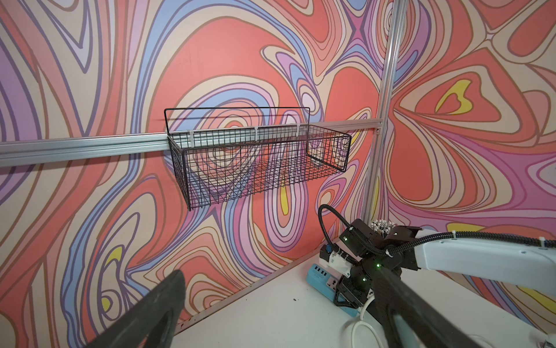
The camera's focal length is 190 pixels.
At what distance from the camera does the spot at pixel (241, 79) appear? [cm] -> Maybe 48.3 cm.
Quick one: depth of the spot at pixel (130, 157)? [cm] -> Roughly 38.8 cm.
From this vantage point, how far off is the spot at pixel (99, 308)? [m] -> It's about 0.406 m away.
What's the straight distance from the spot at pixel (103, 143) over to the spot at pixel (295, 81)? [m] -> It's about 0.470 m.
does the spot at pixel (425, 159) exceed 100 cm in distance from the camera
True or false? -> false
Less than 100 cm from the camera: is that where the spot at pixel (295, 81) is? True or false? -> true
